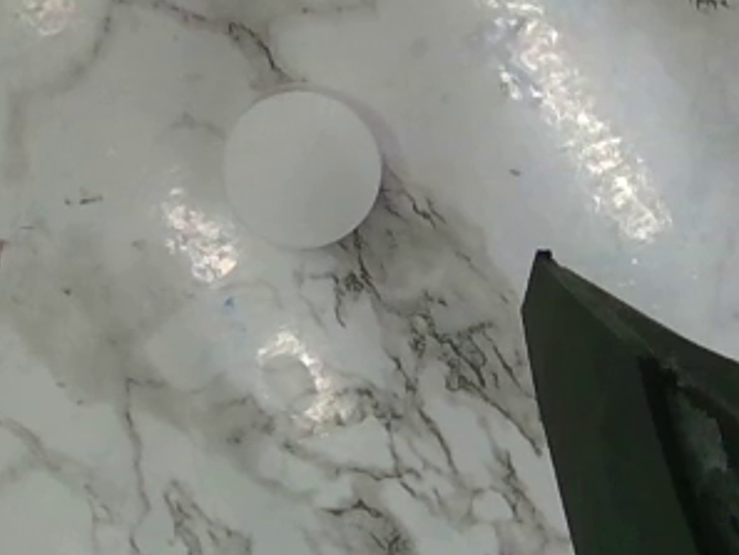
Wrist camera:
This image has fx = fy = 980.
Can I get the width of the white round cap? Around 38 mm
